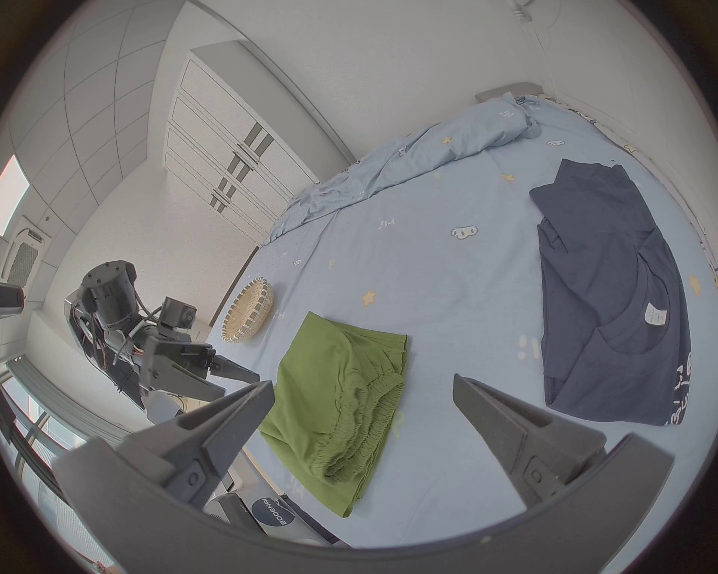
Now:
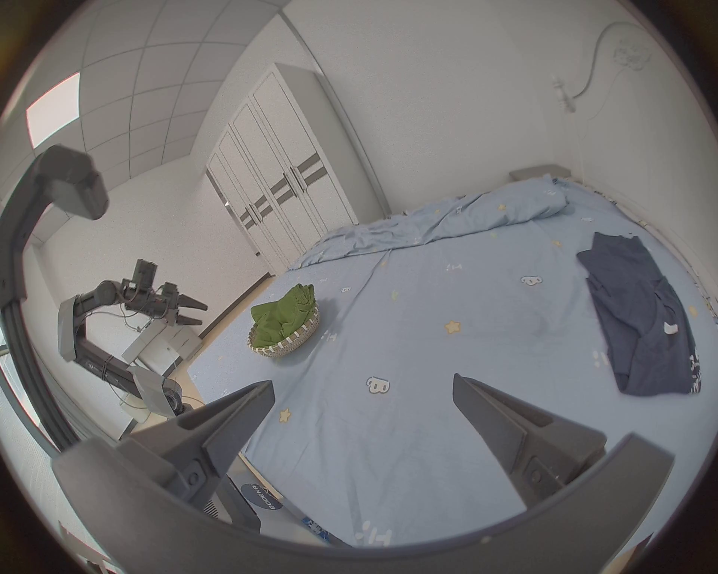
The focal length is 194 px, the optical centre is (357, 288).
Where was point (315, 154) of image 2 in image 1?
[256, 123]
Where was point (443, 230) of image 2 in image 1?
[385, 179]
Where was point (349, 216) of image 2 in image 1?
[308, 176]
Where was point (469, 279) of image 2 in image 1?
[397, 237]
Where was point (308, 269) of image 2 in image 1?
[275, 242]
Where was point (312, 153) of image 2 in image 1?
[253, 123]
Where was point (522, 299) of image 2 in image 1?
[446, 258]
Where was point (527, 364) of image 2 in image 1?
[430, 345]
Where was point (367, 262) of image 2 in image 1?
[318, 228]
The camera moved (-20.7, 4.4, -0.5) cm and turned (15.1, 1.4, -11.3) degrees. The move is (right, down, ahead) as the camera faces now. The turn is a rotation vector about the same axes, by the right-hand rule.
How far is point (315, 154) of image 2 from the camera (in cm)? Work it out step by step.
Match in image 1: (256, 123)
Lens distortion: too large to triangulate
Depth by eye ≈ 127.8 cm
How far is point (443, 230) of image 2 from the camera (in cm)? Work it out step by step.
Match in image 1: (385, 179)
Lens distortion: too large to triangulate
Depth by eye ≈ 73.6 cm
